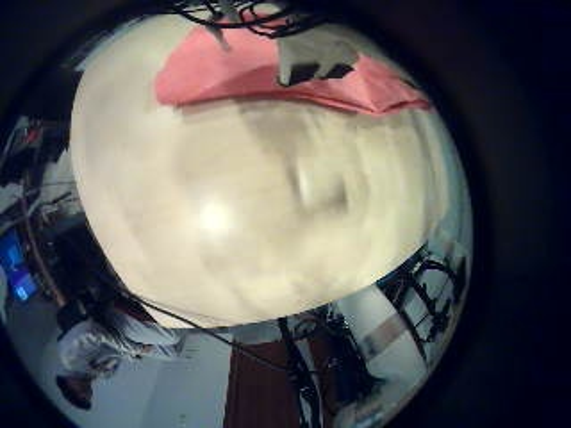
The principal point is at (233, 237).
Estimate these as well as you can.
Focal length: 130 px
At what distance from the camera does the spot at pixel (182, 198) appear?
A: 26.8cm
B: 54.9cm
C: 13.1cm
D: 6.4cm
C: 13.1cm
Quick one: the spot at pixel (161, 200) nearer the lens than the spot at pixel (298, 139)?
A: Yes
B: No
B: No
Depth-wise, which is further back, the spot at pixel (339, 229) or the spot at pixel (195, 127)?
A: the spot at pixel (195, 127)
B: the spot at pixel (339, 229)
B: the spot at pixel (339, 229)
